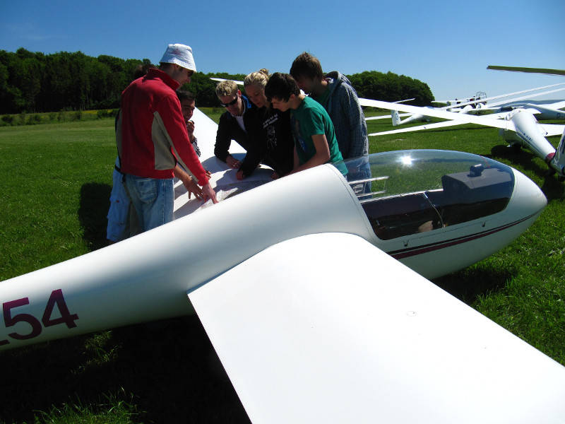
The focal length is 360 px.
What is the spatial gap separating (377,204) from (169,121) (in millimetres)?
1740

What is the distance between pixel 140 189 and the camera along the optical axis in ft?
10.1

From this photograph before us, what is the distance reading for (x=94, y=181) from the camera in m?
8.75

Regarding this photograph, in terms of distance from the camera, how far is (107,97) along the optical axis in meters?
73.5

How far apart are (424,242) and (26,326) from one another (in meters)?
2.90

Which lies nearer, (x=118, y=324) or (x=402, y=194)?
(x=118, y=324)

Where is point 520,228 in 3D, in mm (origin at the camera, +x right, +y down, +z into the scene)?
(2195, 153, 3350)

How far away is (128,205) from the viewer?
343 cm

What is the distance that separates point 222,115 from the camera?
4656 mm

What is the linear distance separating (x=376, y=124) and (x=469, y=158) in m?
30.4

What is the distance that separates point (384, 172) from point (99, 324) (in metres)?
2.50

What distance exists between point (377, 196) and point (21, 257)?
4657 millimetres

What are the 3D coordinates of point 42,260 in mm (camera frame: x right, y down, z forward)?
(-3100, 625, 4703)

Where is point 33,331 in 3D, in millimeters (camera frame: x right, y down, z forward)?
(-1594, 762, 2330)

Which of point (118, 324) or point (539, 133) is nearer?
point (118, 324)

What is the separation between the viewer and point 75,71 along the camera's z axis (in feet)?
228

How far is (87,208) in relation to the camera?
21.7 feet

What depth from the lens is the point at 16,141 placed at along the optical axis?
723 inches

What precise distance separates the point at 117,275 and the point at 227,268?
719mm

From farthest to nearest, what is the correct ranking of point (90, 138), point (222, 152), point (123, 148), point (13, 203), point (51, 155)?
point (90, 138), point (51, 155), point (13, 203), point (222, 152), point (123, 148)

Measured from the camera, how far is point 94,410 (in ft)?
8.16

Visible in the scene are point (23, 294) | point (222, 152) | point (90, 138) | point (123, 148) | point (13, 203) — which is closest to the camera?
point (23, 294)
